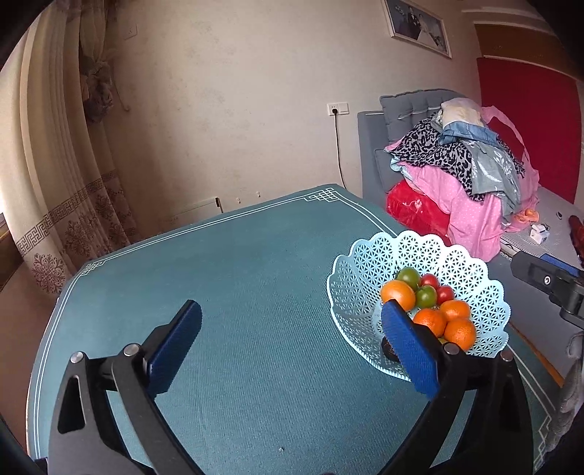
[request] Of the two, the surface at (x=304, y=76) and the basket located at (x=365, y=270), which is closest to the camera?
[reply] basket located at (x=365, y=270)
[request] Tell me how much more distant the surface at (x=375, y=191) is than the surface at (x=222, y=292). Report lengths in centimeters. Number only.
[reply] 130.3
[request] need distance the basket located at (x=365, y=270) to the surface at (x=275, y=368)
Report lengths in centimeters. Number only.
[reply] 16.1
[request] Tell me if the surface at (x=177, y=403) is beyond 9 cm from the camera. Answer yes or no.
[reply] yes
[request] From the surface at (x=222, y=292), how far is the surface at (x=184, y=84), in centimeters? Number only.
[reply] 131.8
